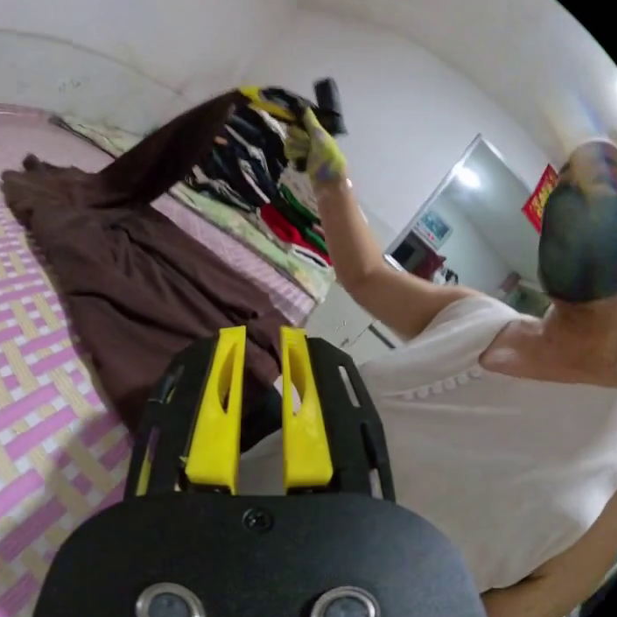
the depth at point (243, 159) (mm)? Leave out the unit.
945
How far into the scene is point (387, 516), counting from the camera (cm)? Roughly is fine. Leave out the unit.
4
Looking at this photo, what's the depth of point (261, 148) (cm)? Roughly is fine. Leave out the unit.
96
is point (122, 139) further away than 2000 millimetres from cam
No.
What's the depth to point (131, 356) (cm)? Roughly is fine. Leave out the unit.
21
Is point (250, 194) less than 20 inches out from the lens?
No.
